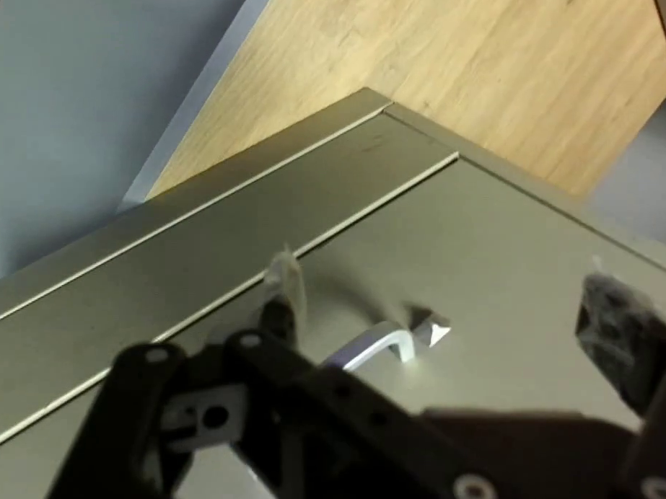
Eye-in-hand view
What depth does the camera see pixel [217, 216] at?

Close to 36.3 centimeters.

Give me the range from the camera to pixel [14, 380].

The camera is 29.2 centimeters from pixel [14, 380].

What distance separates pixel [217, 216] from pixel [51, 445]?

Looks like 16.9 centimeters.

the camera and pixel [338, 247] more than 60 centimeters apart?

no

